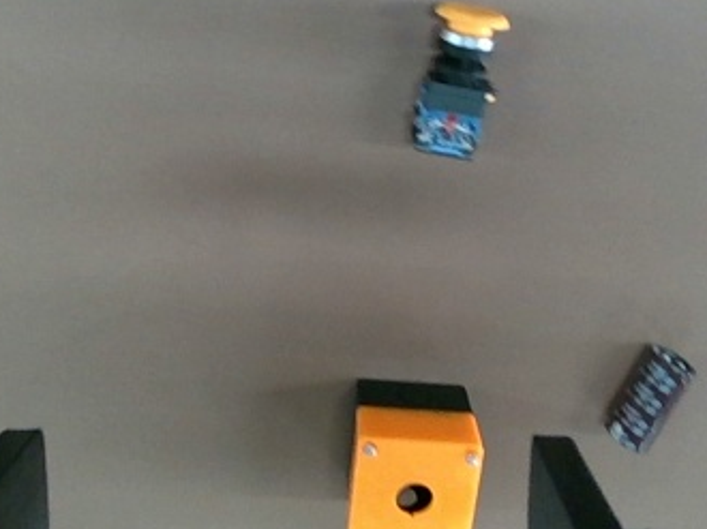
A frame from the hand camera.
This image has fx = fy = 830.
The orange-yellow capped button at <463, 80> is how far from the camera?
Around 44.4 centimeters.
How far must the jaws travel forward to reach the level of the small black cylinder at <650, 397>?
Around 33.0 centimeters.
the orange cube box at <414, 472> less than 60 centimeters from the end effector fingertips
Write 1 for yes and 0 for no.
1
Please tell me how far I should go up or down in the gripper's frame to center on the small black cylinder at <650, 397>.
12.9 centimeters down.
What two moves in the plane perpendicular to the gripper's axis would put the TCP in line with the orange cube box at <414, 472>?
5.0 centimeters to the right and 15.7 centimeters down.
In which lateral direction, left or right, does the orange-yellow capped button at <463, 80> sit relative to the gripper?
Right.
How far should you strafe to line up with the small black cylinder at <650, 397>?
19.9 centimeters to the right.
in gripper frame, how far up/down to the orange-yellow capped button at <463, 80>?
6.7 centimeters up.
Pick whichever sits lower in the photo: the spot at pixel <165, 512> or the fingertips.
The spot at pixel <165, 512>.
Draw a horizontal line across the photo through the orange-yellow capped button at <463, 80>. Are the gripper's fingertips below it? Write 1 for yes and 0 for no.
1.
